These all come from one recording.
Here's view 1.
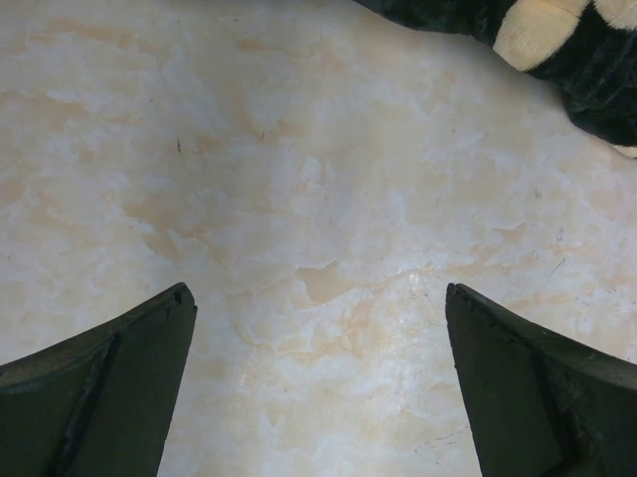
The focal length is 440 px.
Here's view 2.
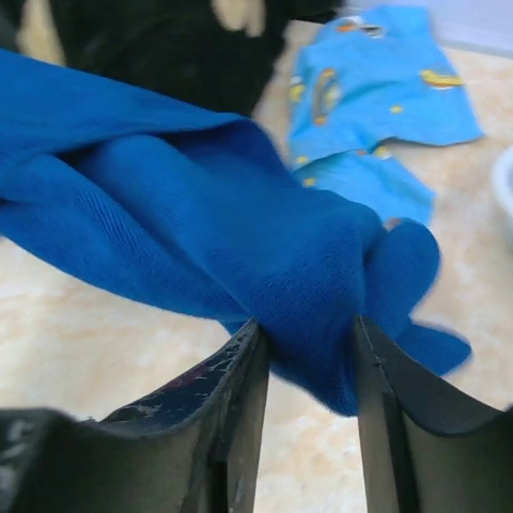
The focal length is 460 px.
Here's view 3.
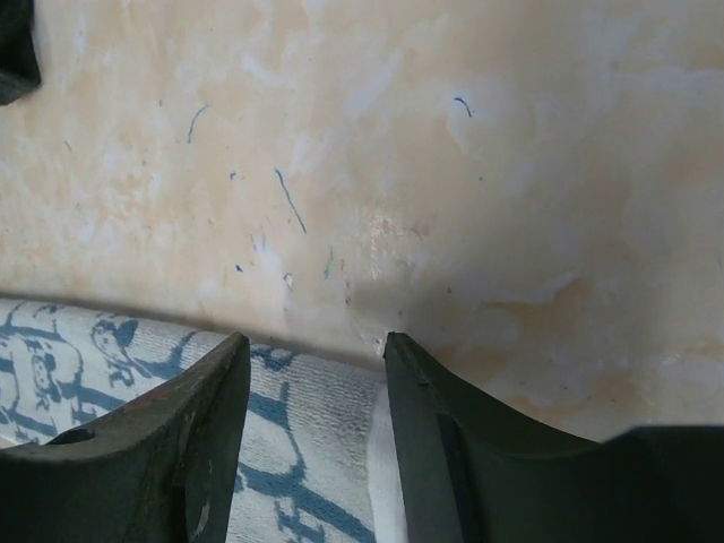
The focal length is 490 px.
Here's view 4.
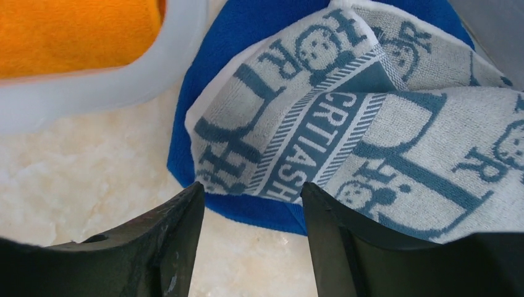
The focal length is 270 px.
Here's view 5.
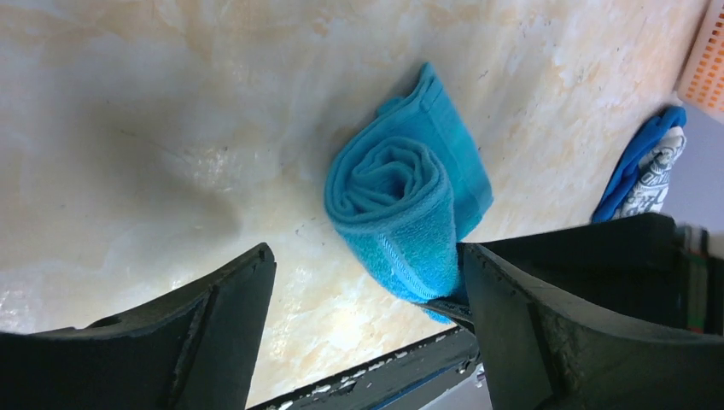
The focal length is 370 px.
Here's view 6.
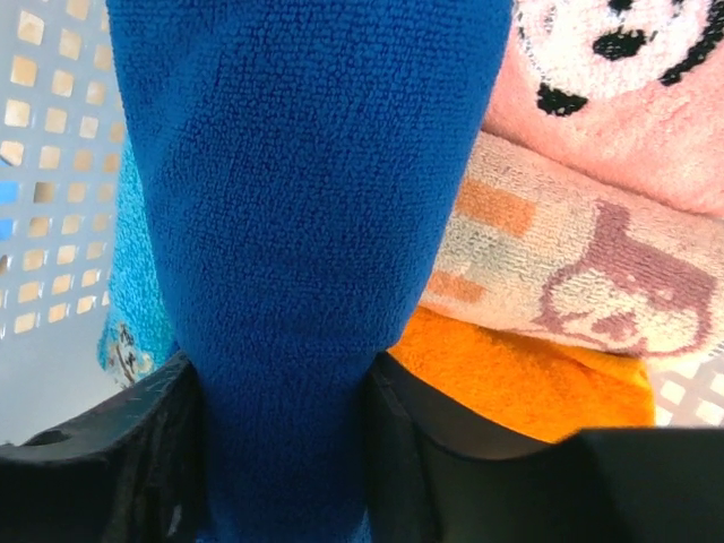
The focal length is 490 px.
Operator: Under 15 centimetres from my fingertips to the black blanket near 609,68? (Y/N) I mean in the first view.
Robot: N
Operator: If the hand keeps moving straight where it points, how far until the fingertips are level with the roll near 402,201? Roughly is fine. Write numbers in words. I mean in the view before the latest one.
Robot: two centimetres
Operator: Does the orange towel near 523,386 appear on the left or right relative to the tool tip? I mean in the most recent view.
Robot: right
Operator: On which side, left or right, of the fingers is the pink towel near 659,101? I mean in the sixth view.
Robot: right
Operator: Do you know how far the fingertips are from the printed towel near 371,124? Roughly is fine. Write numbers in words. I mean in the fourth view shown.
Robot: seven centimetres
